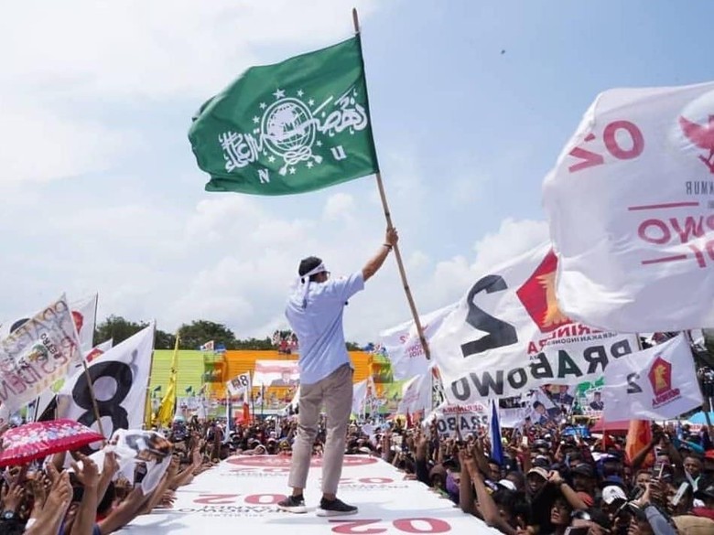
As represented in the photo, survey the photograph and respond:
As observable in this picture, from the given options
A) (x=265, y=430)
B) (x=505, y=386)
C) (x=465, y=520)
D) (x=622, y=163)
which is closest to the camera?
(x=465, y=520)

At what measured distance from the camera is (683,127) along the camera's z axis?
4.64m

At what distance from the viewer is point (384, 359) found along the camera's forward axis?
118 ft

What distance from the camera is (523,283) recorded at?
7.41m

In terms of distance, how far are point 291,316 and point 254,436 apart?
16177 millimetres

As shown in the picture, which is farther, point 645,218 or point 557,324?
point 557,324

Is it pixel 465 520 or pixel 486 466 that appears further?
pixel 486 466

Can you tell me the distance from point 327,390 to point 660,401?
4007 mm

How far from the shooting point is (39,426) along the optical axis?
13.4 feet

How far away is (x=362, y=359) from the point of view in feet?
165

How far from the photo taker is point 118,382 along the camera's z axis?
8.24m

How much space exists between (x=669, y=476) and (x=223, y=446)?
39.1 feet

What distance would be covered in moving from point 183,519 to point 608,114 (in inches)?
138

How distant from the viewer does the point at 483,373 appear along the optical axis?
713cm

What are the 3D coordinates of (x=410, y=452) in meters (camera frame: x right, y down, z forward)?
(0.95, 3.28, 13.26)

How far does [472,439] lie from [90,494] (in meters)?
6.61

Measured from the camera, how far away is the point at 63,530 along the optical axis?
11.7 feet

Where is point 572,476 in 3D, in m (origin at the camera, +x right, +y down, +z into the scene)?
(1.88, 1.83, 6.54)

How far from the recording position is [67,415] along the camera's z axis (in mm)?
7582

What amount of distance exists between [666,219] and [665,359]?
10.4 ft

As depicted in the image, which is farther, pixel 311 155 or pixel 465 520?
pixel 311 155

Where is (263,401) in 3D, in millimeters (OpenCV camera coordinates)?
(-4202, 6027, 33500)

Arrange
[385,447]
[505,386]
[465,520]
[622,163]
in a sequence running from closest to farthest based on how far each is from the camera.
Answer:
1. [465,520]
2. [622,163]
3. [505,386]
4. [385,447]
